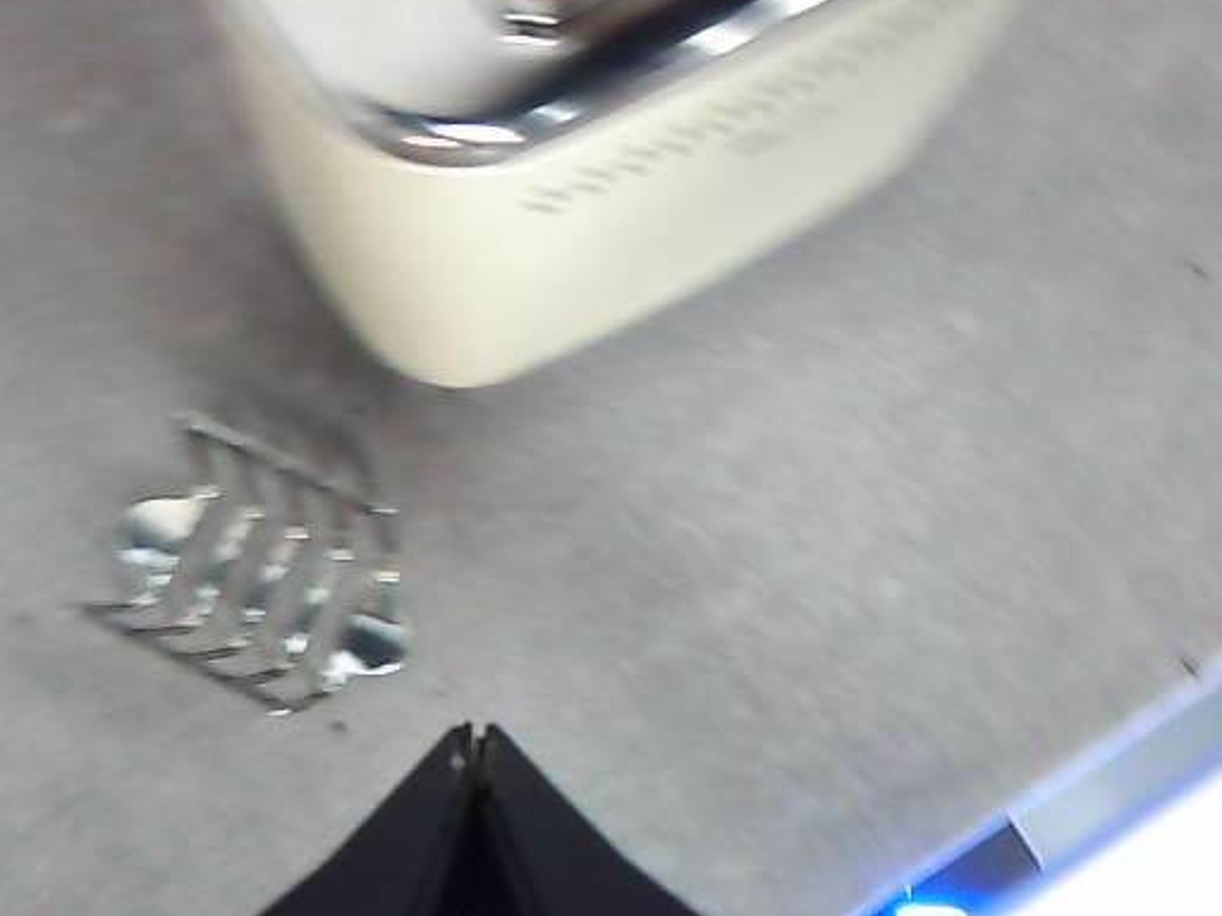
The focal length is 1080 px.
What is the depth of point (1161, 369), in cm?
43.5
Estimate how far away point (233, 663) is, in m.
0.404
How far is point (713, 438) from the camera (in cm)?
42.6
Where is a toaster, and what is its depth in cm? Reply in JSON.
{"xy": [649, 182], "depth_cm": 30.3}
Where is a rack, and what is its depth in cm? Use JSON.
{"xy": [259, 594], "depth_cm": 41.0}
